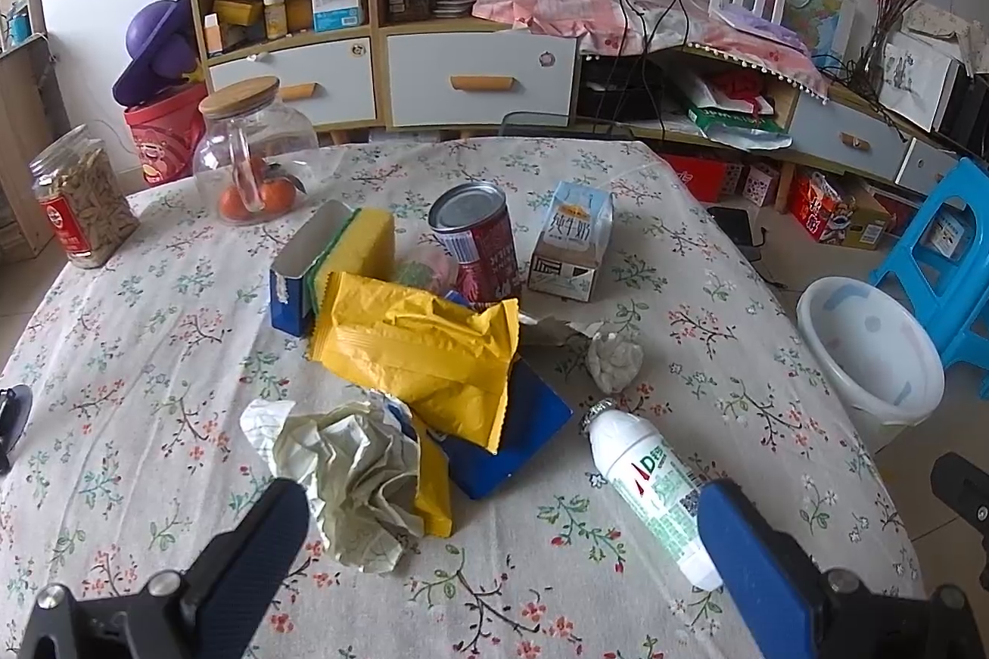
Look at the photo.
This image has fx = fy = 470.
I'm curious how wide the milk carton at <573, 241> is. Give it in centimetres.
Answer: 5.1 cm.
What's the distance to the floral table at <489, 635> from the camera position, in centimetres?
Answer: 18.6 cm.
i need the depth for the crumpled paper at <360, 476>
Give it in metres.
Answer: 0.209 m.
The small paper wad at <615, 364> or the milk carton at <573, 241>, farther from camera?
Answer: The milk carton.
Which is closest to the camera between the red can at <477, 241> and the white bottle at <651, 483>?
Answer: The white bottle.
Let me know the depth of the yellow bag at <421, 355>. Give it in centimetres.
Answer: 22.9 cm.
